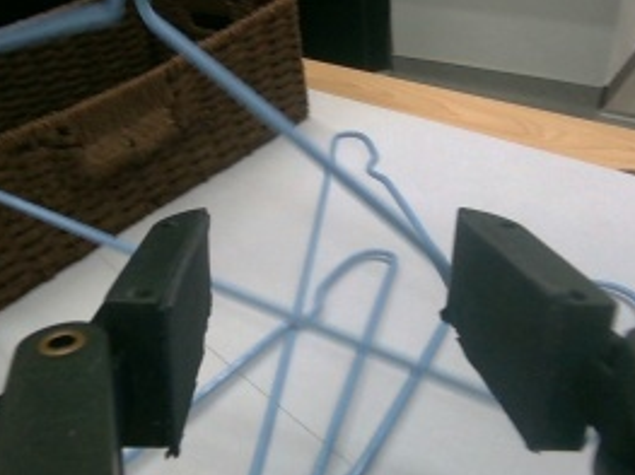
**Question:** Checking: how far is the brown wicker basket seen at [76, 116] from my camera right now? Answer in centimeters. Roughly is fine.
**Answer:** 34cm from the camera.

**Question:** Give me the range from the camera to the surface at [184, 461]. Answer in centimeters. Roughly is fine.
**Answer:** 26cm or so.

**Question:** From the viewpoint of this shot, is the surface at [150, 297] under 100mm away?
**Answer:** Yes.

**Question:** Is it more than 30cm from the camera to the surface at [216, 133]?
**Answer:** Yes.

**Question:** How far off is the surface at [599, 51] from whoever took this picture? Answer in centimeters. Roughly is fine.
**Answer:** 159cm.

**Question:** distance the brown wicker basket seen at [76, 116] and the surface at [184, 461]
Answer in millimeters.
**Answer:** About 233mm apart.

